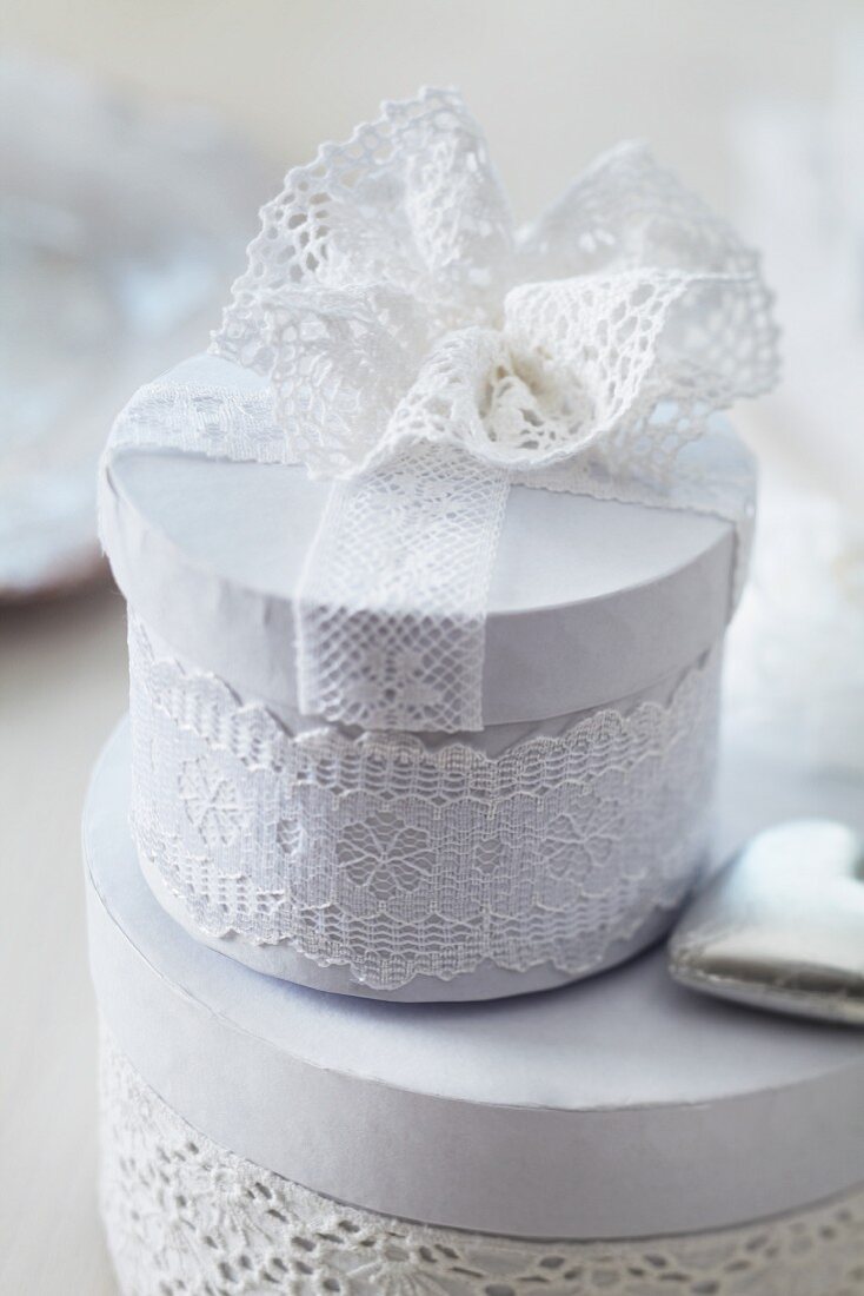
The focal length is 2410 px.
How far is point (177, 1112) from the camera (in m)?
0.35
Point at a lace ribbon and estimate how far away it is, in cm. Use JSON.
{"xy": [466, 387], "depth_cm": 33.2}
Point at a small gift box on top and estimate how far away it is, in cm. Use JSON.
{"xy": [438, 570], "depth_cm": 31.6}
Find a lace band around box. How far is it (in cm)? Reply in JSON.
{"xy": [420, 828], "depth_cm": 32.2}
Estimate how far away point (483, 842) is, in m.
0.33
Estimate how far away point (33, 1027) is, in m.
0.43
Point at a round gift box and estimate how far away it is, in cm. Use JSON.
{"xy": [427, 804], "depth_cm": 32.1}
